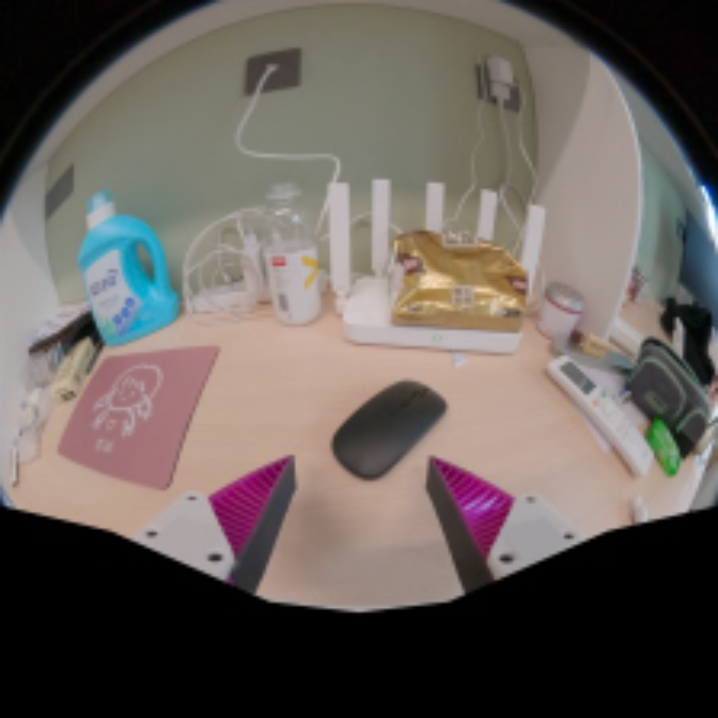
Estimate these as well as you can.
- If this image loads line by line from the bottom up, which of the mouse near (389, 424) or the white router near (363, 306) appears on screen first? Return JSON.
- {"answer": "the mouse"}
- Suppose a robot labels objects in order along a horizontal pass, and the white router near (363, 306) gets an earlier label than the blue bottle near (129, 306). Did it start at the right or left? Return JSON.
- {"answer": "right"}
- A horizontal scan of the image sees the white router near (363, 306) before the blue bottle near (129, 306). At which edge, left or right, does the scan finish? Return JSON.
- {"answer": "left"}
